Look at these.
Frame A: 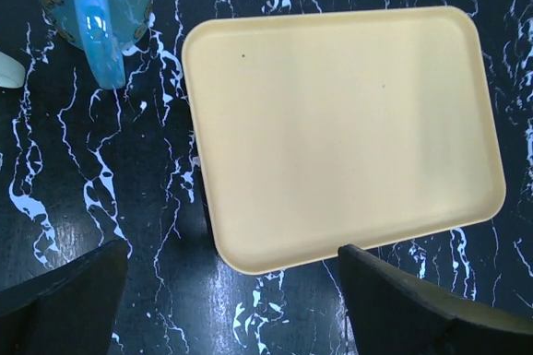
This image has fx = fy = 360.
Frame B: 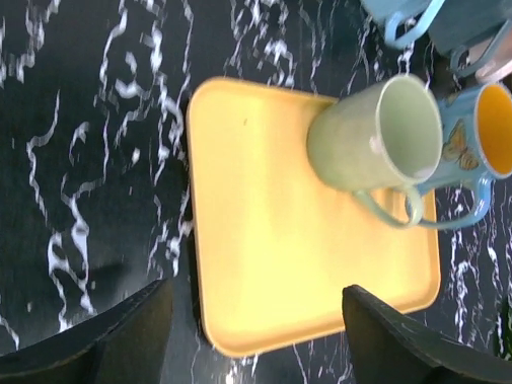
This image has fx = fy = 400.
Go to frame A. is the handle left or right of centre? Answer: left
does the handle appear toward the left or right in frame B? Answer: right
